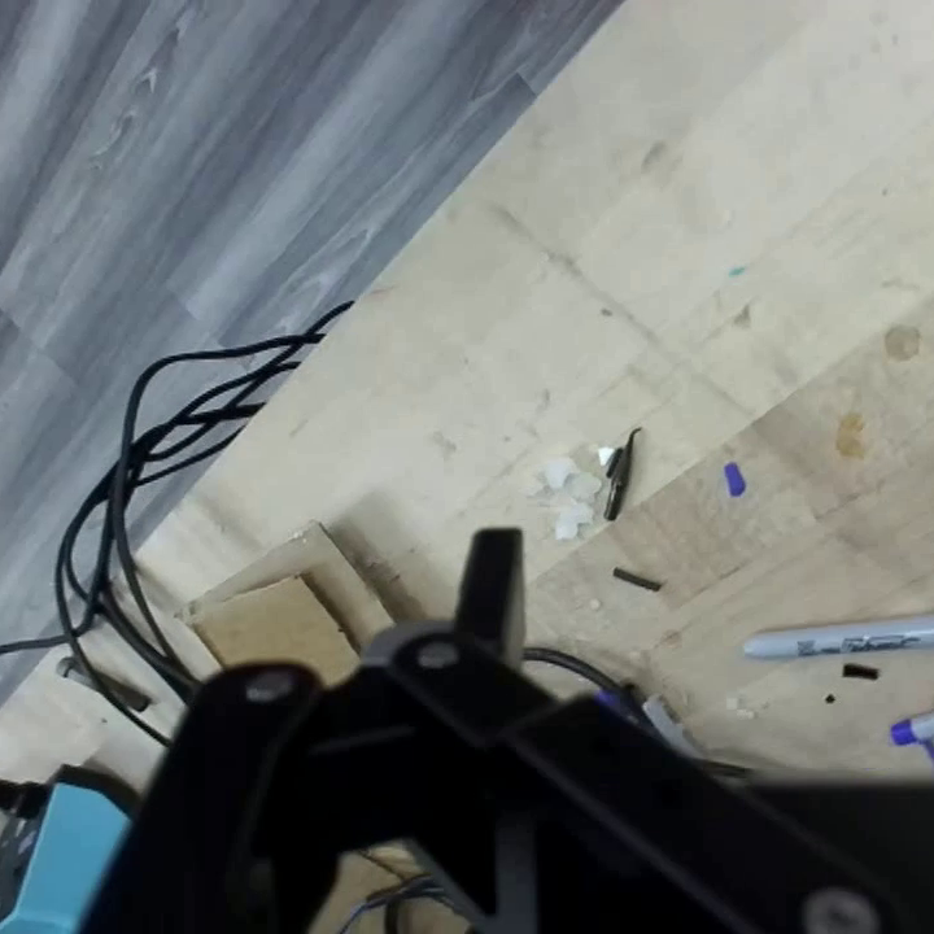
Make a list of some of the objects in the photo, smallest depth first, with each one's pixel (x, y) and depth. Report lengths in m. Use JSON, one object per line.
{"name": "cardboard piece", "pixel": [311, 555], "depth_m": 0.433}
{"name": "cardboard piece", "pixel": [284, 620], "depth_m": 0.439}

